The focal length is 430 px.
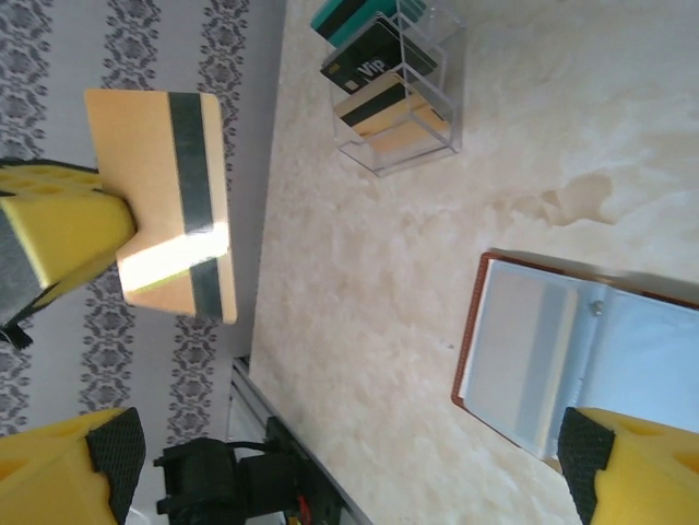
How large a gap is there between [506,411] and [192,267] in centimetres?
18.8

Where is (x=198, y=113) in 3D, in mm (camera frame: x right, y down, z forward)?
(-51, -52, 144)

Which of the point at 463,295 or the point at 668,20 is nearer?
the point at 668,20

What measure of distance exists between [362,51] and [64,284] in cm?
25.7

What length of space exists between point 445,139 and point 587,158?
4.27 inches

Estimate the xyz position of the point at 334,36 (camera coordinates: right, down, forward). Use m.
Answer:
(-0.012, -0.189, 0.350)

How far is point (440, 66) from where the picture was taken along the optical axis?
0.315 metres

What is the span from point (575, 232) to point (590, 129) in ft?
0.177

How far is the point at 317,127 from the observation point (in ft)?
1.705

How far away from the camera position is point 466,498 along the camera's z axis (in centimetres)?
28.0

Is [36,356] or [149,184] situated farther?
[36,356]

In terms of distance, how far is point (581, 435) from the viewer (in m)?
0.086

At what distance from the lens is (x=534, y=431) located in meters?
0.226

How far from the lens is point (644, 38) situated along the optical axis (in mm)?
202

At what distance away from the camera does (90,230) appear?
0.158m

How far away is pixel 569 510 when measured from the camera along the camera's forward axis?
222mm

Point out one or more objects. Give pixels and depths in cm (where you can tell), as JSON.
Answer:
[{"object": "black card", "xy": [377, 65], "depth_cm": 32.5}, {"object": "clear stand", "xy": [395, 92]}, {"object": "teal card", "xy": [347, 20], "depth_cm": 33.2}, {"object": "tan card", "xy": [406, 136], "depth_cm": 34.0}]

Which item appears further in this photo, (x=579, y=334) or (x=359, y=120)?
(x=359, y=120)
